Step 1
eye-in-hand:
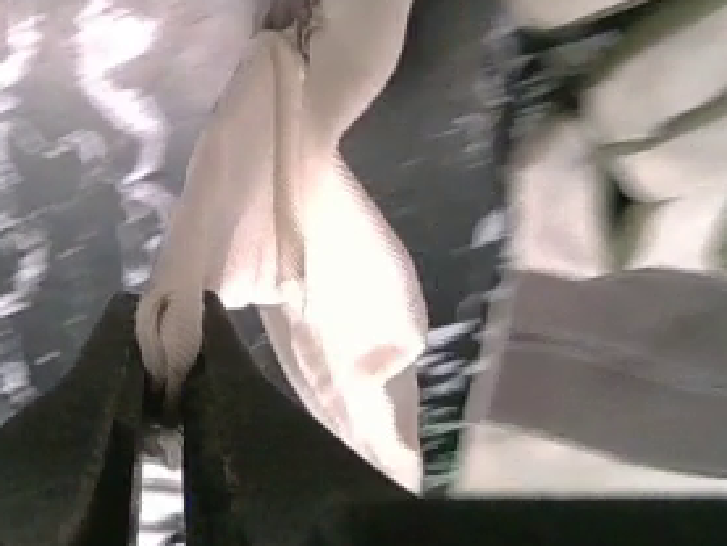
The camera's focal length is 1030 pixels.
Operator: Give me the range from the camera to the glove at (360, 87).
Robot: Depth: 16.0 centimeters.
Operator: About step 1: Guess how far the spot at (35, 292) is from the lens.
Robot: I'd say 37.5 centimeters.
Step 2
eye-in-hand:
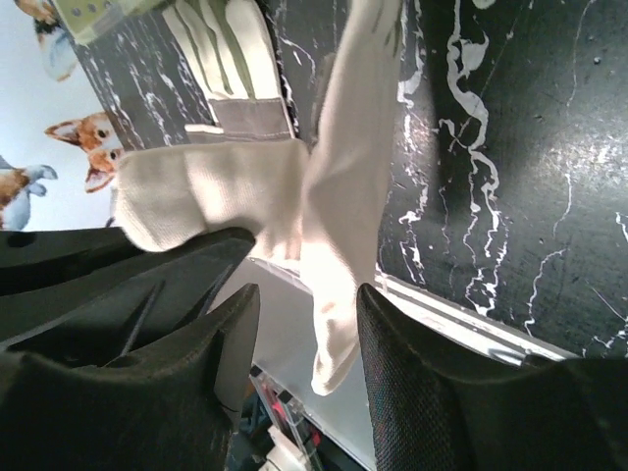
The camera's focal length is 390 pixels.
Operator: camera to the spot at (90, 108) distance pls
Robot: Close to 75.7 centimeters.
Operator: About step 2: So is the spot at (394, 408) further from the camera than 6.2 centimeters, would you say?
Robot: Yes
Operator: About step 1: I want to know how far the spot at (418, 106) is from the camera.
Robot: Its depth is about 32.8 centimeters.
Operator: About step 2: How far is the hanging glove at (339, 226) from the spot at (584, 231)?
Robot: It's about 16.1 centimeters.
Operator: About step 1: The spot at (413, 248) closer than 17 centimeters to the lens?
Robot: No
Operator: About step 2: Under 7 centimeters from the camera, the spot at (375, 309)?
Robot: No
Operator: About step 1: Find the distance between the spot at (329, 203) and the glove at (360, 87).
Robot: It's about 1.9 centimeters.
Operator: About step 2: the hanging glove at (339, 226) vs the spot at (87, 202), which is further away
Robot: The spot at (87, 202) lies farther out.
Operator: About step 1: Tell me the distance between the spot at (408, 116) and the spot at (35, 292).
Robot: The distance is about 15.4 centimeters.
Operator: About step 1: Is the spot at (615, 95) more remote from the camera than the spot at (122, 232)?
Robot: No
